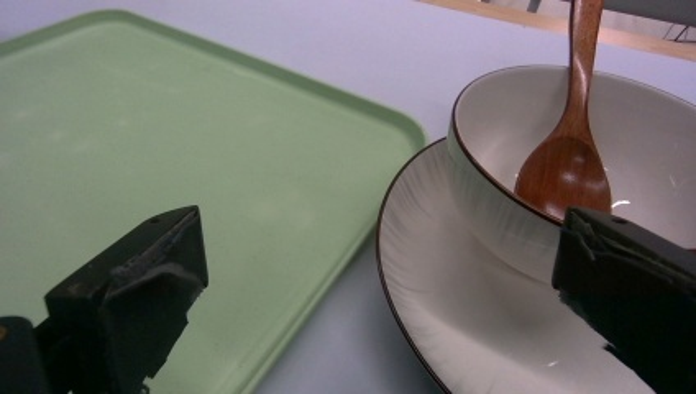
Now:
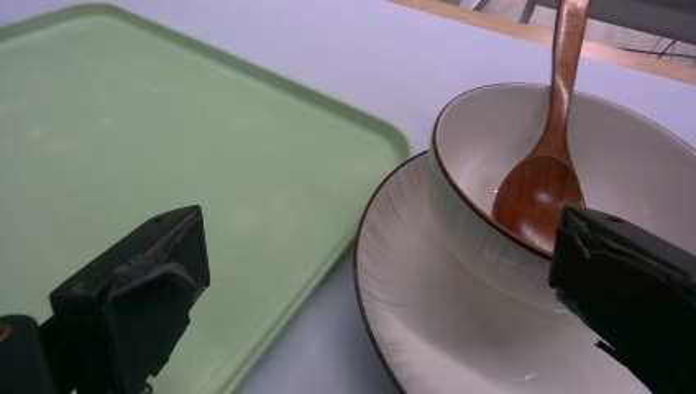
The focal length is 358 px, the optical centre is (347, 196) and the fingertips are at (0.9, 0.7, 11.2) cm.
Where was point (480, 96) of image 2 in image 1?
[498, 78]
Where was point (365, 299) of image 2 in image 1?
[390, 285]
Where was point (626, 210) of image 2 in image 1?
[653, 187]
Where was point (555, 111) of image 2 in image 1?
[574, 92]
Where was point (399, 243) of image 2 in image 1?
[419, 230]
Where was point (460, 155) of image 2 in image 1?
[480, 138]
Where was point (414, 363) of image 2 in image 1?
[442, 347]
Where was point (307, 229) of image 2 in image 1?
[326, 219]
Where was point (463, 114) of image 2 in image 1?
[482, 97]
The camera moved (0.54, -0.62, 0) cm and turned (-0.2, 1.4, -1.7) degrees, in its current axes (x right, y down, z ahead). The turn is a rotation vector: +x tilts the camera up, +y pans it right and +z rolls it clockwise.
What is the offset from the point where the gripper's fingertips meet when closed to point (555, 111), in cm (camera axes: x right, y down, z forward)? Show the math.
Same point in image 1: (574, 92)
Lens distortion: small
Corrected for the turn = (574, 92) rotated by (0.2, -1.4, 1.7) degrees = (565, 99)
Disparity in y = 99 - 111 = -12 px
Pixels from centre = 99 - 196 = -97 px
Depth = (focal length * move down - pixels from centre * move ahead) / disparity = (358 * (-0.62) - (-97) * 0) / (-12) = (-221.96 - 0) / (-12) = -221.96 / (-12) = 18.5 cm
Right of the camera = (x - centre x) * depth / focal length = (555 - 347) * 18.5 / 358 = 10.7 cm
Down from the camera = (y - centre y) * depth / focal length = (111 - 196) * 18.5 / 358 = -4.4 cm
Offset = (right, down, depth) - fingertips = (10.7, -4.4, 18.5) - (0.9, 0.7, 11.2) = (9.8, -5.1, 7.3) cm
Would the fingertips close on that exact spot? no
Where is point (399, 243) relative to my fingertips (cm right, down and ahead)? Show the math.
Same point in image 1: (419, 230)
Lens distortion: small
Corrected for the turn = (419, 230) rotated by (0.2, -1.4, 1.7) degrees = (409, 231)
Disparity in y = 231 - 243 = -12 px
Pixels from centre = 231 - 196 = 35 px
Depth = (focal length * move down - pixels from centre * move ahead) / disparity = (358 * (-0.62) - 35 * 0) / (-12) = (-221.96 - 0) / (-12) = -221.96 / (-12) = 18.5 cm
Right of the camera = (x - centre x) * depth / focal length = (399 - 347) * 18.5 / 358 = 2.7 cm
Down from the camera = (y - centre y) * depth / focal length = (243 - 196) * 18.5 / 358 = 2.4 cm
Offset = (right, down, depth) - fingertips = (2.7, 2.4, 18.5) - (0.9, 0.7, 11.2) = (1.8, 1.7, 7.3) cm
Would the fingertips close on that exact spot? no
